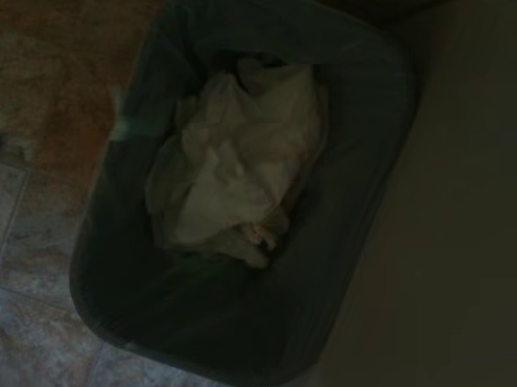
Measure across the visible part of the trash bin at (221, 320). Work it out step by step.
Physical size ~ 37.2 cm
Opposite edges: (170, 364), (308, 0)
Size in the image = sqrt((308 - 170)**2 + (364 - 0)**2) = 389 px
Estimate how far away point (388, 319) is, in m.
0.450
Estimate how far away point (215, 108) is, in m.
0.655
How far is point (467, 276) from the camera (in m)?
0.370
